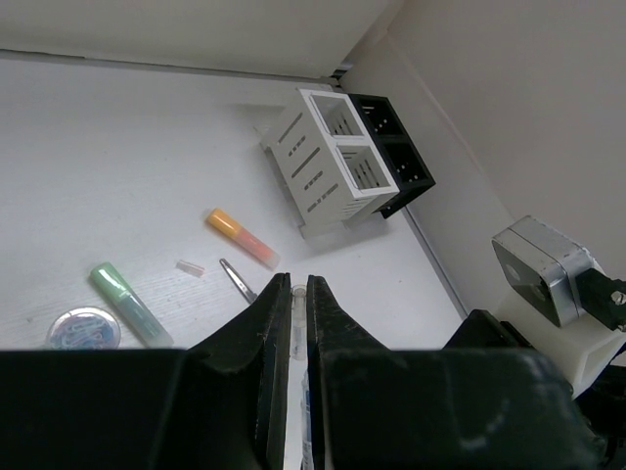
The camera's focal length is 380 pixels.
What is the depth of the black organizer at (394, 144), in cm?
68.3
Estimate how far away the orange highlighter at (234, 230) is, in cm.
53.8
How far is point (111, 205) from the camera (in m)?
0.464
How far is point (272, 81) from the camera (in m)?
0.750
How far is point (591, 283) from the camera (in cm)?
16.1
